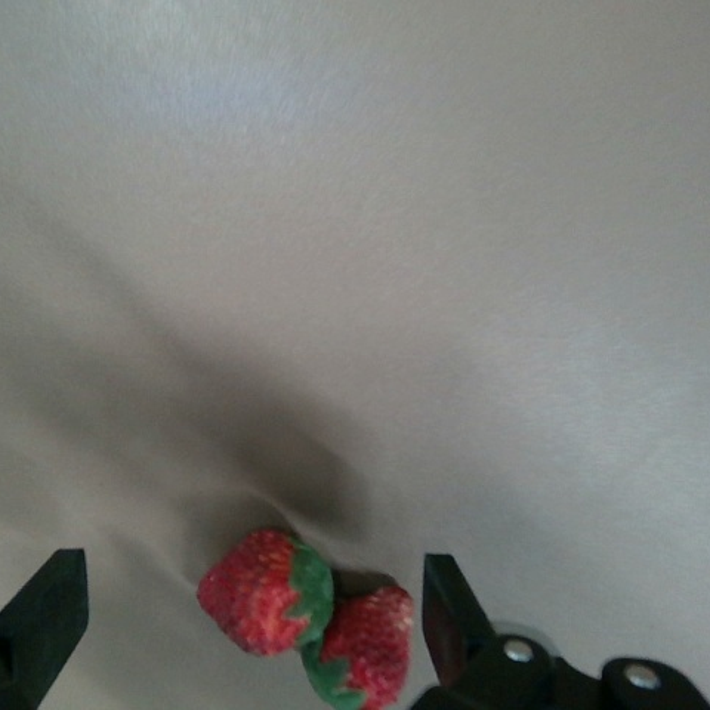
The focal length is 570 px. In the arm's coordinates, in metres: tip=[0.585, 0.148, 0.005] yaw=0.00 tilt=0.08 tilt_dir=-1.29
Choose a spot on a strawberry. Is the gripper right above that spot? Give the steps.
Strawberry: pixel (266, 592)
Going straight down, the gripper lands at: (260, 565)
Offset right in the image ~ 0.003 m
Offset up in the image ~ 0.002 m
Image right, in the arm's axes = (cos(yaw), sin(yaw)) = (cos(0.00), sin(0.00)) = (1.000, 0.000)
Image up, in the arm's axes = (-sin(yaw), cos(yaw)) = (0.000, 1.000)
Move = offset right * image right + offset up * image up = 0.003 * (1.000, 0.000) + 0.002 * (0.000, 1.000) = (0.003, 0.002) m
Goal = tip + move = (0.585, 0.148) + (0.003, 0.002) = (0.588, 0.150) m
Distance to move = sqrt(0.003**2 + 0.002**2) = 0.004 m
Lined up (within 0.02 m)? 0.004 < 0.02, so yes
